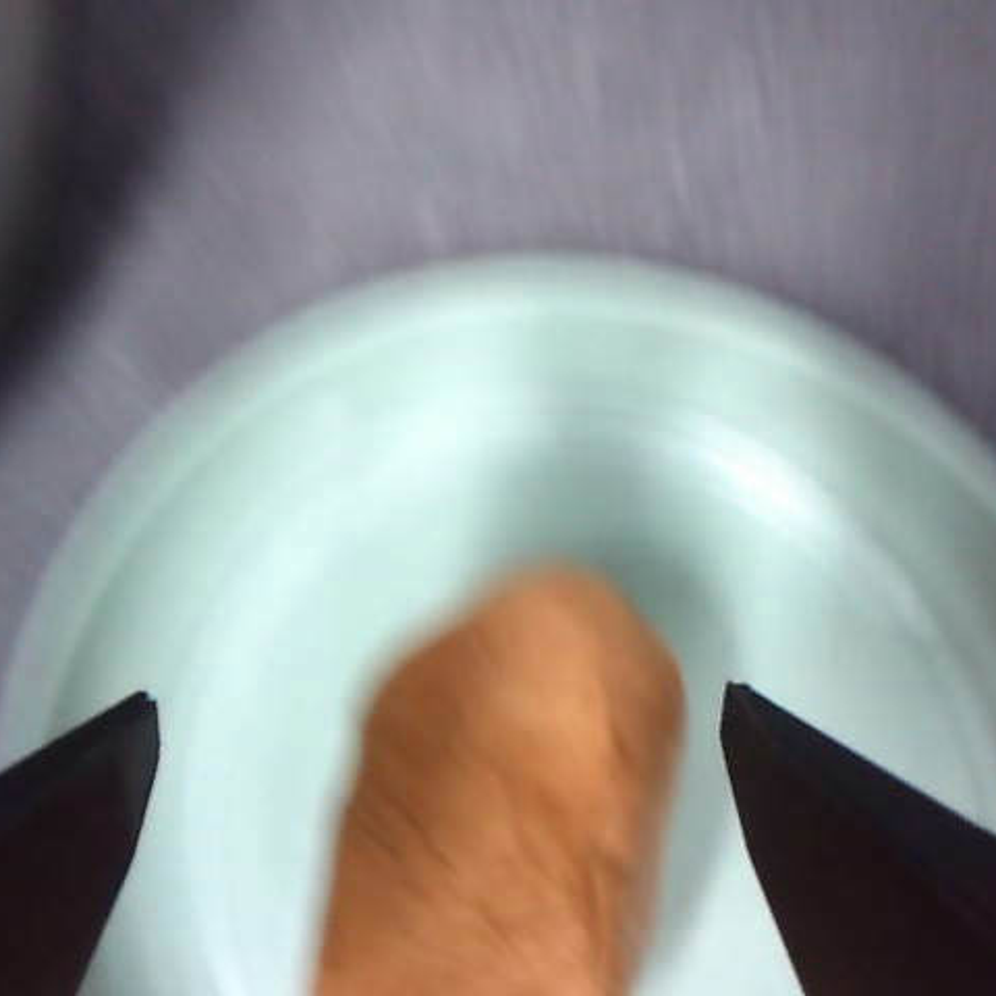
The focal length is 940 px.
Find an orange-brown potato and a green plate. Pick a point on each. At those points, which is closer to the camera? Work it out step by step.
Orange-brown potato: at (499, 845), depth ≈ 12.8 cm
Green plate: at (449, 426), depth ≈ 19.2 cm
Comparison: 12.8 < 19.2
Answer: orange-brown potato
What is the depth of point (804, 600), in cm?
17.4
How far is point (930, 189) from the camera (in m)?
0.188
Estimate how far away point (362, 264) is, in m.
0.214
